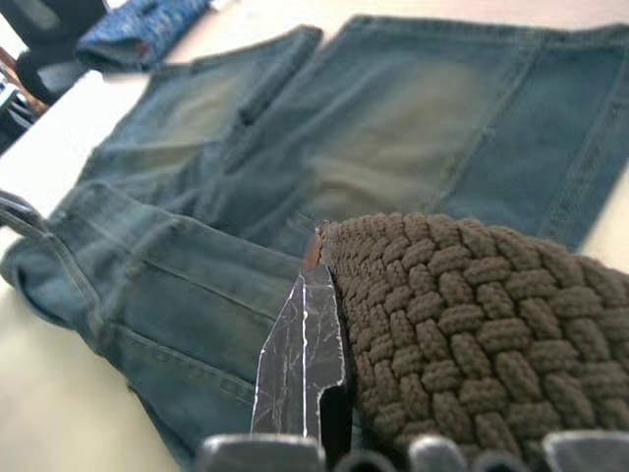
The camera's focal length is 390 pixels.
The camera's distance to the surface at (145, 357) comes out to 0.264 metres.
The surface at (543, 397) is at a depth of 0.061 metres.
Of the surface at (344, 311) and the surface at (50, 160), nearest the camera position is the surface at (344, 311).
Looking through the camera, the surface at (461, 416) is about 0.063 metres away.
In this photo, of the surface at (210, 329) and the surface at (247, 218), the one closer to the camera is the surface at (210, 329).
